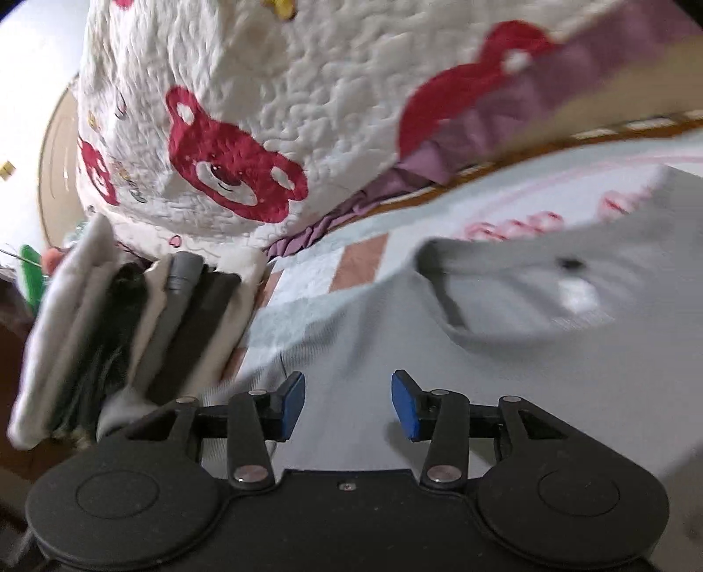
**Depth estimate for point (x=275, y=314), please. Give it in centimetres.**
41.7

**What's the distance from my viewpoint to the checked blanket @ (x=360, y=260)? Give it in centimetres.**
34.3

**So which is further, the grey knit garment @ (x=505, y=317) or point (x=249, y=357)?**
point (x=249, y=357)

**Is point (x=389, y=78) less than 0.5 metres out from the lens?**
Yes

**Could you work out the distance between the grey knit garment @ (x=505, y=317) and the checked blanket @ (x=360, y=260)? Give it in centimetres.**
18.7

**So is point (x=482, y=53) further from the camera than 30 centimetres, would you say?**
No

